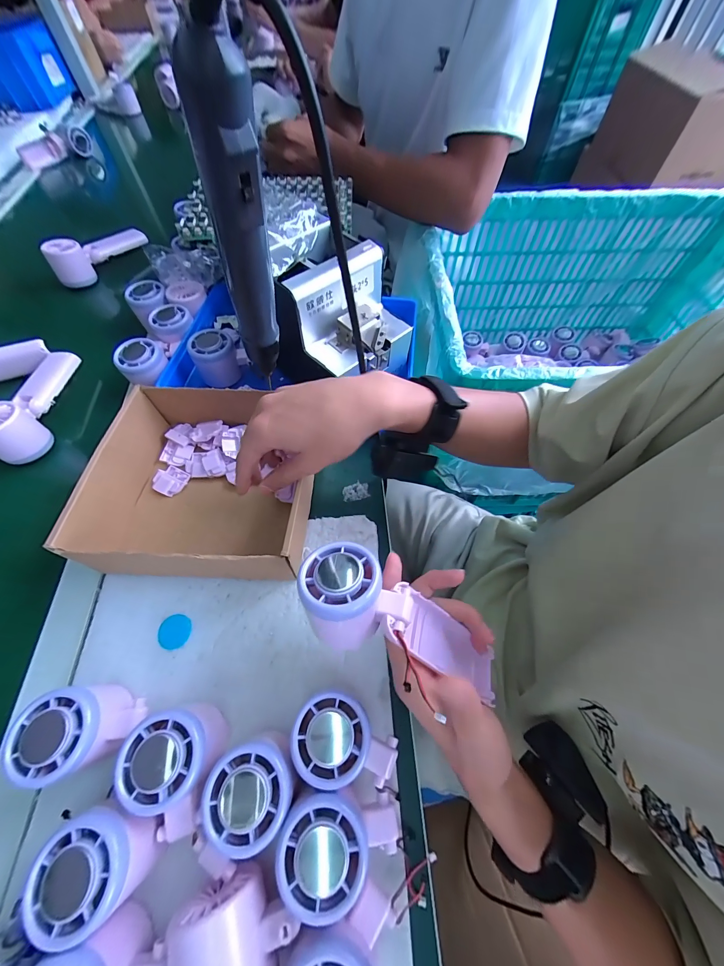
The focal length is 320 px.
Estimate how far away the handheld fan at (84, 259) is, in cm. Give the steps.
Opposite edges: (43, 256), (148, 241)
Real size ≈ 19.0 cm
Apparent size = √((148 - 43)² + (256 - 241)²) = 106 px
Distance = focal length · real size / apparent size = 320 · 19.0 / 106 = 57.4 cm
